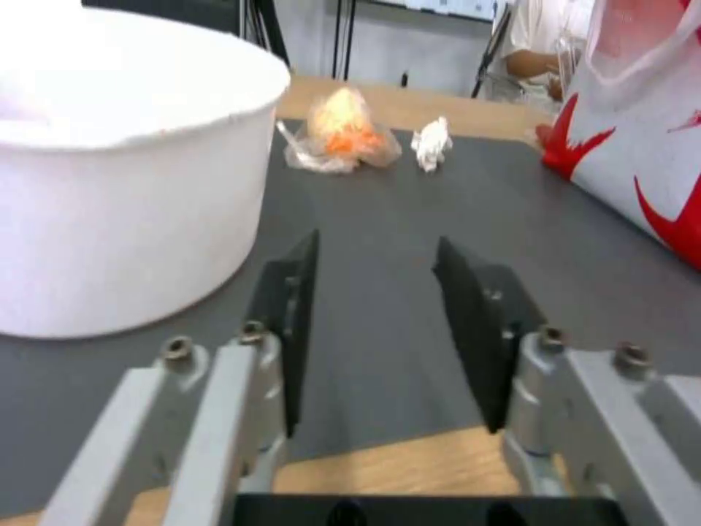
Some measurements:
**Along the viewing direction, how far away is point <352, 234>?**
29.9cm.

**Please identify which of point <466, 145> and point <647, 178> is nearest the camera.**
Point <647, 178>.

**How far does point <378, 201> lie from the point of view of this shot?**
34.8cm.

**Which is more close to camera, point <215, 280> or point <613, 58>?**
Point <215, 280>.

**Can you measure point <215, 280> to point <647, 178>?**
43.4cm.

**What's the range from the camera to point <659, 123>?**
35.0cm.

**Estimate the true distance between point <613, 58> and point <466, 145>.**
19.3cm.

